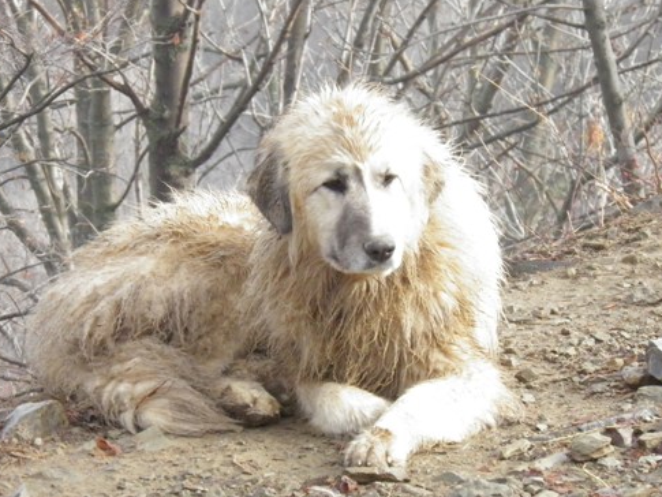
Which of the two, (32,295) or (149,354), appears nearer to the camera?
(149,354)

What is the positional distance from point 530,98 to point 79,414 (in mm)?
9040

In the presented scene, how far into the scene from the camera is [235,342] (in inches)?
218

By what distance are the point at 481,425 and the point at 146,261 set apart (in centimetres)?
195

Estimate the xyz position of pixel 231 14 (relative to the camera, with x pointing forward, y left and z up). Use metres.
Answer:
(15.66, 1.36, 3.19)

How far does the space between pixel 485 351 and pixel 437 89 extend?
830cm

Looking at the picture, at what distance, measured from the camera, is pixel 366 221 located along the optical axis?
458cm

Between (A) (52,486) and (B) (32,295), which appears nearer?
(A) (52,486)

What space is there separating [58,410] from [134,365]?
46 centimetres

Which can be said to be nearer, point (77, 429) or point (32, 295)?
point (77, 429)

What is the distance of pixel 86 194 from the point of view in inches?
530

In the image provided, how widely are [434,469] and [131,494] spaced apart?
1116mm

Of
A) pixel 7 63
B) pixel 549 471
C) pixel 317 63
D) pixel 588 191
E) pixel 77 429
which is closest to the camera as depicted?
pixel 549 471

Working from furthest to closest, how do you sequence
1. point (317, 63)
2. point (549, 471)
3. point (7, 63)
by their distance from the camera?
point (317, 63) > point (7, 63) > point (549, 471)

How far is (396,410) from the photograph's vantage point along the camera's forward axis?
4.59m

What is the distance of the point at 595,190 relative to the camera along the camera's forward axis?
1146 centimetres

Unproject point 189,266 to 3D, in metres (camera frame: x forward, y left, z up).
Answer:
(5.69, 0.70, -0.09)

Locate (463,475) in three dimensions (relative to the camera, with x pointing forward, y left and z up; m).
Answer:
(4.04, -0.47, -0.80)

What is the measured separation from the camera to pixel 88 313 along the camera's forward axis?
5.52 m

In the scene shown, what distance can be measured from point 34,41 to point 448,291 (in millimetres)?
3338

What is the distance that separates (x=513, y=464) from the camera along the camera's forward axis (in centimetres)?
420

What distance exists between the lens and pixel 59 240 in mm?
11896

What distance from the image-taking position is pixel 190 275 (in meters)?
5.65
